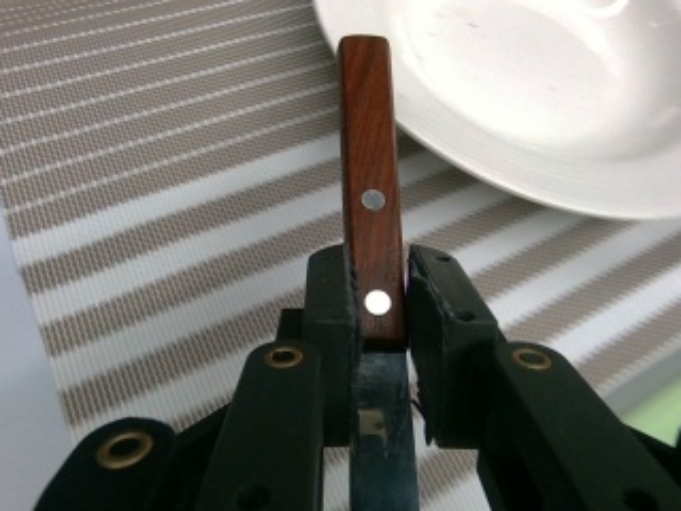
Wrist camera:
Q1. what depth is the surface at (201, 50) at
No need to be exact.
A1. 8 in.

Q2. I'm trying to tell which is farther from the camera, the surface at (147, 35) or the reddish-brown riveted wooden handle at (371, 203).
A2. The surface at (147, 35).

Q3. Tell me how far into the scene the surface at (211, 69) sits, measured from the camera. No need to be exact.
A3. 8 in.

Q4. Between the surface at (239, 71) and the surface at (613, 377), which is further from where the shot was taken?
A4. The surface at (239, 71).

Q5. Give the depth of the surface at (24, 418) relative to the camera. No need to be exact.
A5. 5 in.

Q6. What is the true 3D distance from the surface at (211, 69) to the reddish-brown riveted wooden handle at (371, 203)? No need to be exact.
A6. 5 in.

